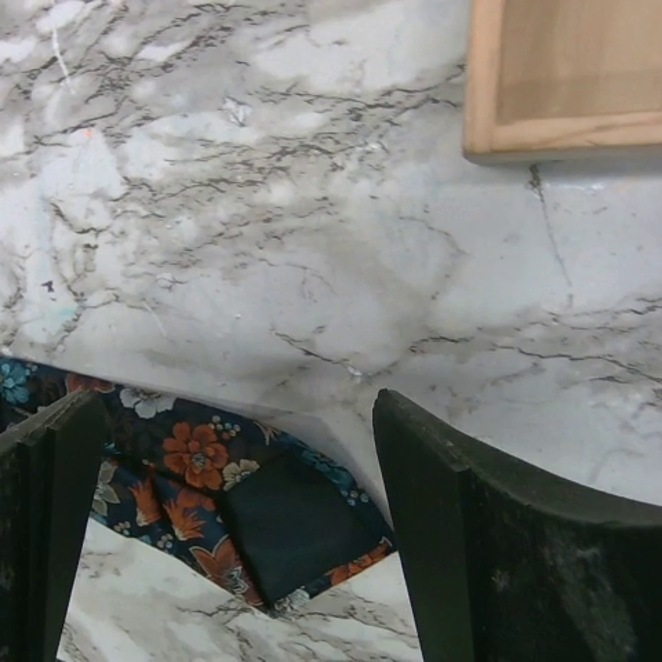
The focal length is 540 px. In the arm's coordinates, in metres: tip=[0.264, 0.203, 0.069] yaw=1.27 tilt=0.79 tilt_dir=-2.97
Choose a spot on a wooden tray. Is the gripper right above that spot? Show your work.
Wooden tray: pixel (570, 76)
Spot straight below the gripper: (305, 362)
Error right in the image ≈ 0.078 m
Error up in the image ≈ 0.086 m
Image right, in the arm's axes = (cos(yaw), sin(yaw)) = (cos(1.27), sin(1.27)) = (0.296, 0.955)
Image up, in the arm's axes = (-sin(yaw), cos(yaw)) = (-0.955, 0.296)
Move = error right × image right + error up × image up = 0.078 × (0.296, 0.955) + 0.086 × (-0.955, 0.296) = (-0.059, 0.100) m
Target = tip + move = (0.264, 0.203) + (-0.059, 0.100) = (0.205, 0.303) m
Length of the move = √((-0.059)² + 0.100²) = 0.116 m
Lined up (within 0.02 m)? 0.116 ≥ 0.02, so no
